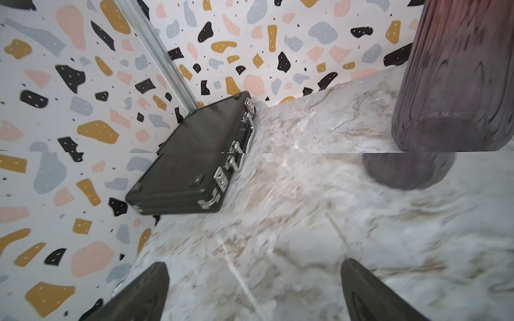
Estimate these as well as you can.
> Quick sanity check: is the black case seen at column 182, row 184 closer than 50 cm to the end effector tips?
Yes
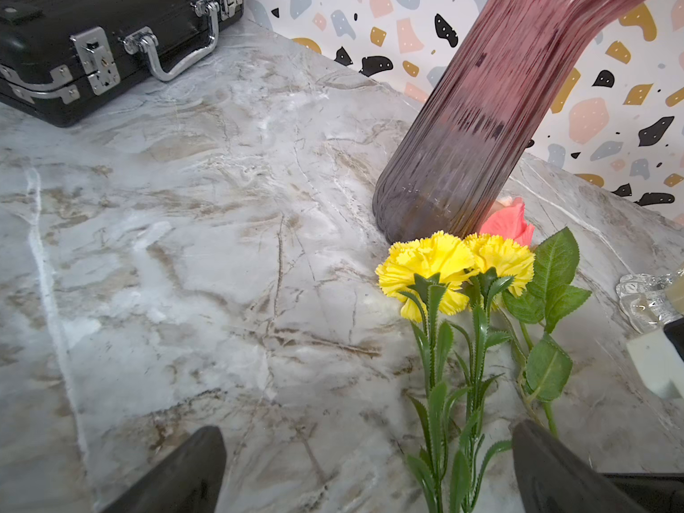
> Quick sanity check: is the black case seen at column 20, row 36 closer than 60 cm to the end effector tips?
Yes
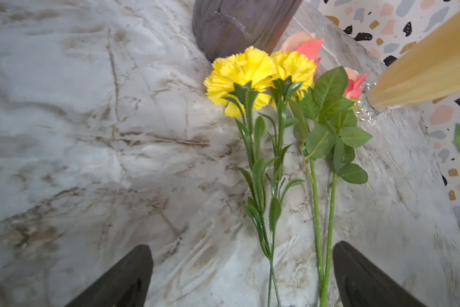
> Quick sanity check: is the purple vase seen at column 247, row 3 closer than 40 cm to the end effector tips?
Yes
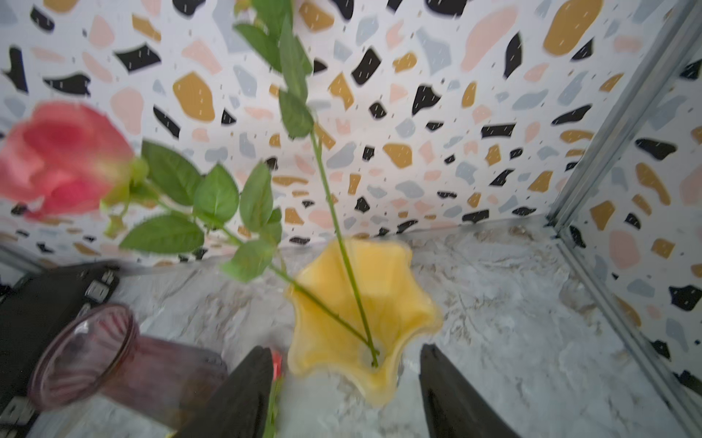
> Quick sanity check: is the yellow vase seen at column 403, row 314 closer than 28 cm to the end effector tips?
Yes
